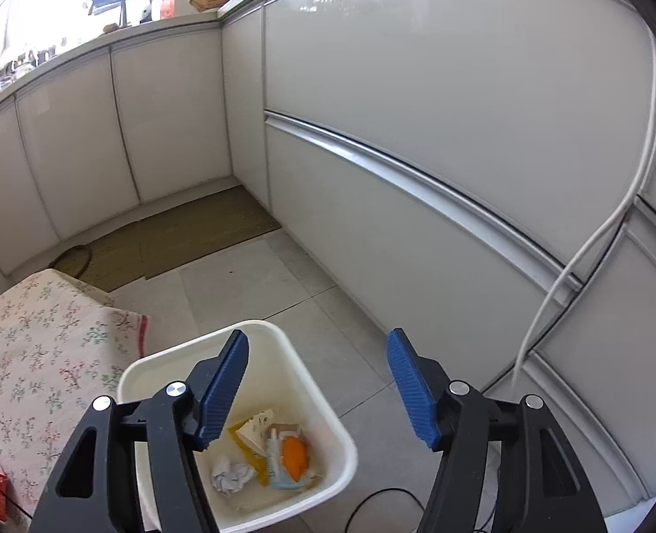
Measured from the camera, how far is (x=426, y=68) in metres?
0.242

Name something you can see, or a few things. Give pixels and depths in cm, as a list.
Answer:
- woven floor mat (182, 236): 86.5 cm
- crumpled white paper ball (230, 477): 32.5 cm

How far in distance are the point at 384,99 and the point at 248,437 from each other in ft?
1.848

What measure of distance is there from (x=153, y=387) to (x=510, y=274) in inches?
17.72

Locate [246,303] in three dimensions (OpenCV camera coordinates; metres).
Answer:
(-0.209, 0.095, 0.676)

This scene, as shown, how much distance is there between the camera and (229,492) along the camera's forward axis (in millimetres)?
313

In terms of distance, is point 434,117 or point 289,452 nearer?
point 434,117

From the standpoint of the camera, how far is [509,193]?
0.233m

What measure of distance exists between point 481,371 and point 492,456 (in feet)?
0.899

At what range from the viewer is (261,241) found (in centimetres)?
85.9

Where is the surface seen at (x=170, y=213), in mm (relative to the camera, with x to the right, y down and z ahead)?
(-636, -217, 969)

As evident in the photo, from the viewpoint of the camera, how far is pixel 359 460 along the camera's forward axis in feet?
1.358

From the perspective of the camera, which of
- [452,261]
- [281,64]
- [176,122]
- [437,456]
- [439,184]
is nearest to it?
[439,184]

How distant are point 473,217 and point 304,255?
588 millimetres

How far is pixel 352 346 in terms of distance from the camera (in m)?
0.601

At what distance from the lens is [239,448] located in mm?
395

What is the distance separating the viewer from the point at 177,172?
89.7cm

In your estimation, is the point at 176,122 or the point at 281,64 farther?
the point at 176,122
